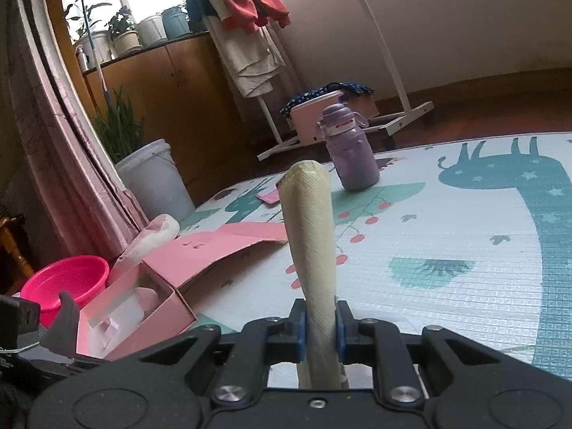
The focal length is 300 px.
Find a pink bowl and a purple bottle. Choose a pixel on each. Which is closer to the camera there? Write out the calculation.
Pink bowl: pixel (82, 276), depth ≈ 71.7 cm
Purple bottle: pixel (348, 147), depth ≈ 57.8 cm
Compare the depths: 57.8 < 71.7
Closer: purple bottle
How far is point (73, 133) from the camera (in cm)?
67.3
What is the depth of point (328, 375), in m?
0.12
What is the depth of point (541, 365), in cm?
15.8
